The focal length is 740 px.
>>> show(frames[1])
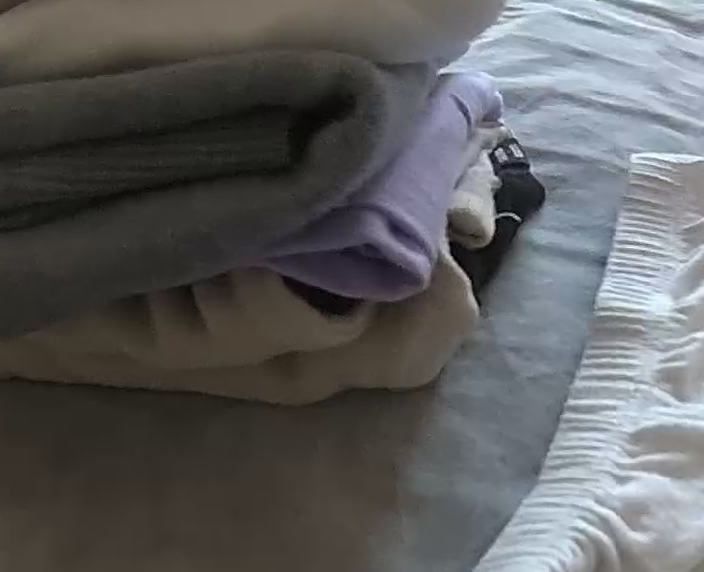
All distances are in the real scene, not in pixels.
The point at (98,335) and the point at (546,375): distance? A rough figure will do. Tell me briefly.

They're about 0.13 m apart.

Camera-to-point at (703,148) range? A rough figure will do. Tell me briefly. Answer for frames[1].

0.32 m from the camera.

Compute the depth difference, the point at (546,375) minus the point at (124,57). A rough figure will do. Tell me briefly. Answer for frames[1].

About 0.06 m further away.

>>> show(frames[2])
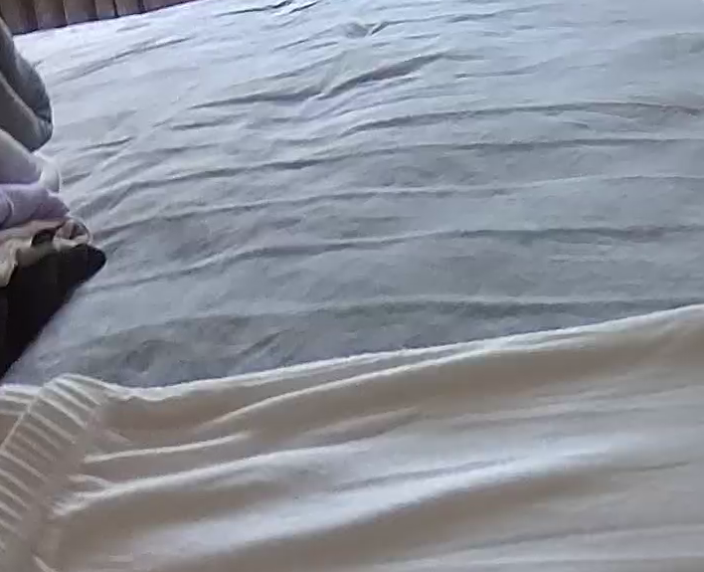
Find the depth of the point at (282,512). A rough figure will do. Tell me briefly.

The camera is 0.18 m from the point at (282,512).

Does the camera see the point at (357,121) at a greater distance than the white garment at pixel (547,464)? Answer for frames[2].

yes

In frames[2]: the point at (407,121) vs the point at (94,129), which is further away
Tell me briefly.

The more distant is the point at (94,129).

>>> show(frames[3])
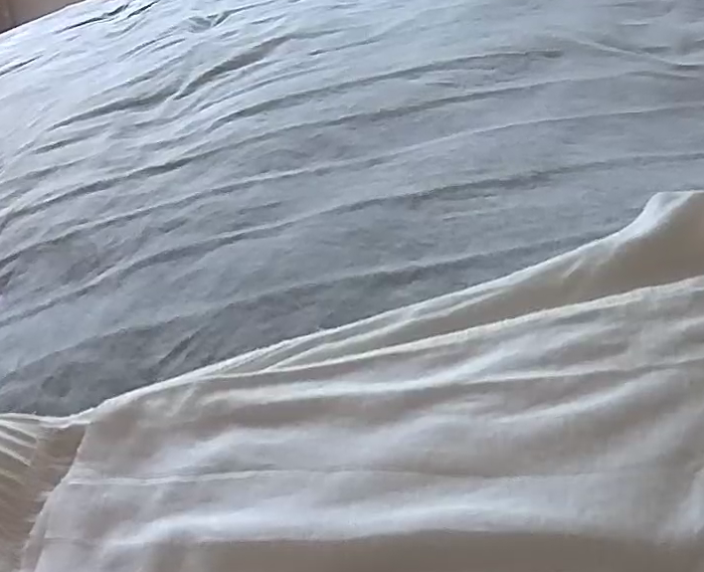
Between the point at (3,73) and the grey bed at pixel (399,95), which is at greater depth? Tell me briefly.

The point at (3,73) is more distant.

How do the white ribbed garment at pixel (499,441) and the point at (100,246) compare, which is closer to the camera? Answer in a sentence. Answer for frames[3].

It looks like the white ribbed garment at pixel (499,441) is nearer.

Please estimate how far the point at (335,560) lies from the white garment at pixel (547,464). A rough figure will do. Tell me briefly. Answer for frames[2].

Approximately 0.06 m.

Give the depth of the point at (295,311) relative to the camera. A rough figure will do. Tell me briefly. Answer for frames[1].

About 0.17 m from the camera.

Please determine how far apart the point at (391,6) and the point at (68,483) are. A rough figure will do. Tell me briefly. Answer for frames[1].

It comes to 0.15 m.

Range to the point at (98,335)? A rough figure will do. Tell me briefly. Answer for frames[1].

Somewhere near 0.19 m.

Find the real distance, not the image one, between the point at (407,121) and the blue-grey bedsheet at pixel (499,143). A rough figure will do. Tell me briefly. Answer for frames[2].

Roughly 0.08 m in a straight line.

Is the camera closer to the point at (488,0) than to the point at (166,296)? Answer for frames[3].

no

